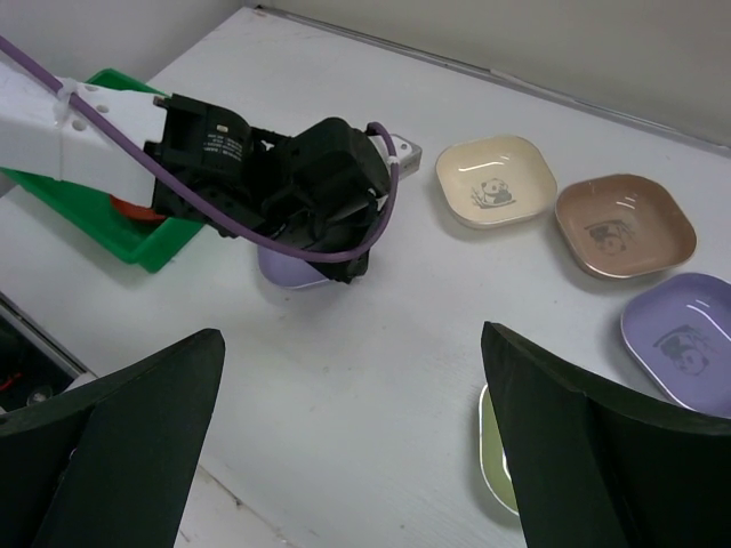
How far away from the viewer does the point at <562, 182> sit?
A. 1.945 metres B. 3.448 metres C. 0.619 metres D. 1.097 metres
C
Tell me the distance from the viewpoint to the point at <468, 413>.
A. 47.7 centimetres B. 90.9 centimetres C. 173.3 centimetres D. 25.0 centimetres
A
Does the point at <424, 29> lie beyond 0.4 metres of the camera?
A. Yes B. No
A
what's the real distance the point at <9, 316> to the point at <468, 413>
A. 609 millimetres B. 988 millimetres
A
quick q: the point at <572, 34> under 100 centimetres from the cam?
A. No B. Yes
B
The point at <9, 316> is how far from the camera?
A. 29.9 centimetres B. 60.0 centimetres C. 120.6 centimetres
B
